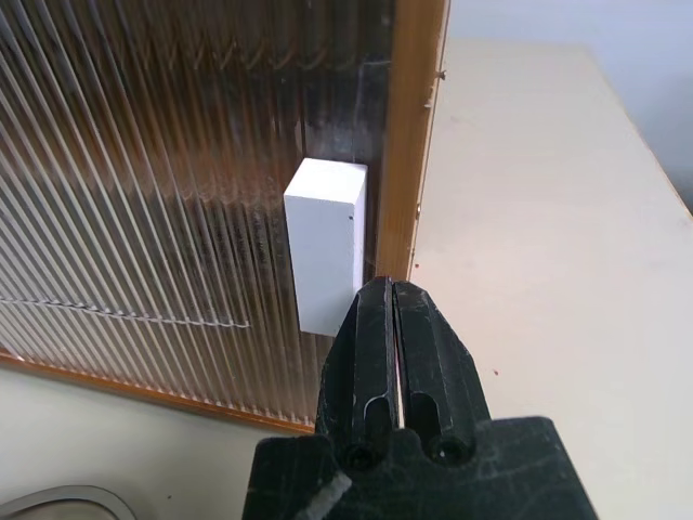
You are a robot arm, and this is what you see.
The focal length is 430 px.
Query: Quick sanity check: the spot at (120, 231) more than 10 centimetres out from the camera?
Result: yes
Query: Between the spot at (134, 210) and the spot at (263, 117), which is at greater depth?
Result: the spot at (134, 210)
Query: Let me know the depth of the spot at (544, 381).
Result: 22.7 centimetres
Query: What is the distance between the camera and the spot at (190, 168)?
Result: 11.6 centimetres
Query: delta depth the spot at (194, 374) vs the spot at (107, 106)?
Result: 7.6 centimetres
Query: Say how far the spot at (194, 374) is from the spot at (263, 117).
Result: 12.6 centimetres
